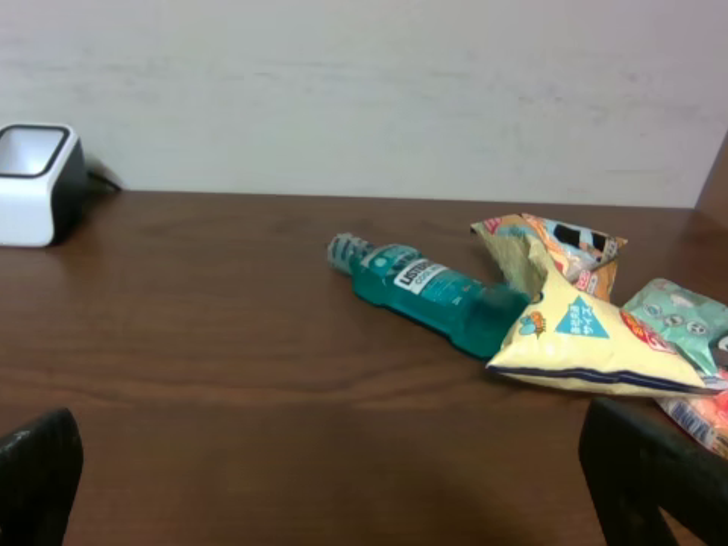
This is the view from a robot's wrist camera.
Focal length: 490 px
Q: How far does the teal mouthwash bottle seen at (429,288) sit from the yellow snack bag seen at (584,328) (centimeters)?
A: 11.4 cm.
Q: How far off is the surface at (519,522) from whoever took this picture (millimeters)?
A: 272 mm.
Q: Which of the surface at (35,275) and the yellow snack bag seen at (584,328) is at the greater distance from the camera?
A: The surface at (35,275).
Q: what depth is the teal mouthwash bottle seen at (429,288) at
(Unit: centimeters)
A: 39.7 cm.
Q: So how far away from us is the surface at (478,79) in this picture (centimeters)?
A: 57.0 cm.
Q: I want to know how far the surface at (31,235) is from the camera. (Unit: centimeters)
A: 43.3 cm.
